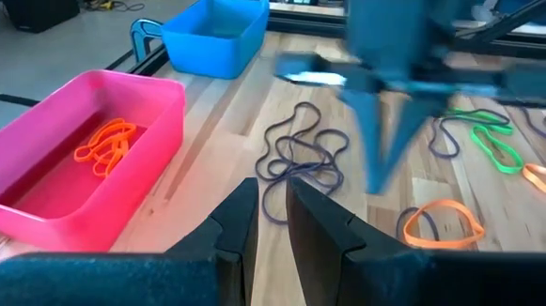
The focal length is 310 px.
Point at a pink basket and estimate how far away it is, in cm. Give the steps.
Pixel: (35, 193)
Edge pixels: (25, 113), (143, 196)
Size in the image = sqrt((143 - 25)^2 + (196 - 113)^2) = 144 px
Actual size ≈ 13.7 cm
Distance = focal length * actual size / size in the image = 310 * 13.7 / 144 = 29.5 cm
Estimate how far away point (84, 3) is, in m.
3.42
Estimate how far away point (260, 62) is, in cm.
50.4
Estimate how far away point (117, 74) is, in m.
0.33
